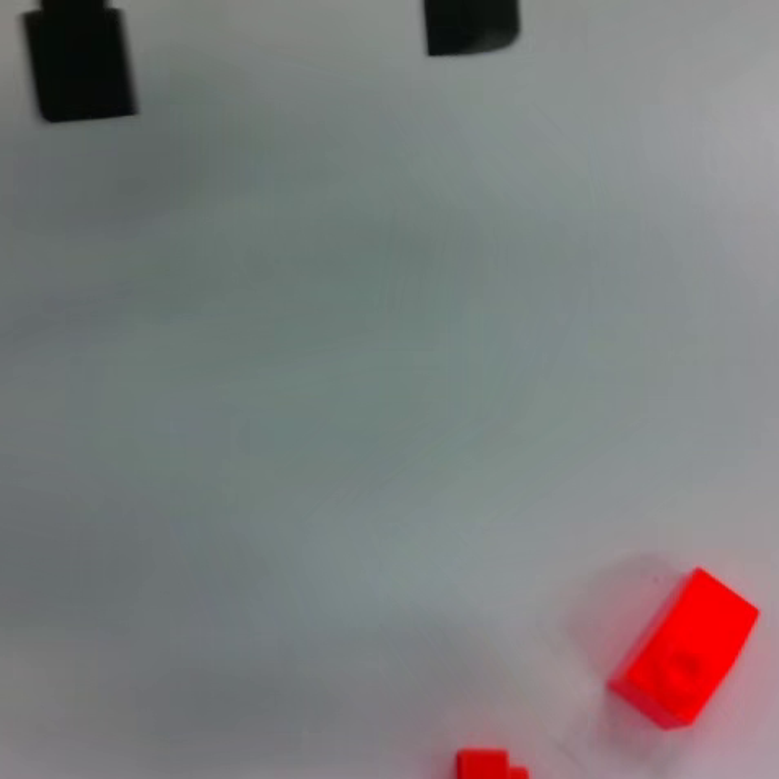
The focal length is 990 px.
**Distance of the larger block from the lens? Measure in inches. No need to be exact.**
Roughly 8 inches

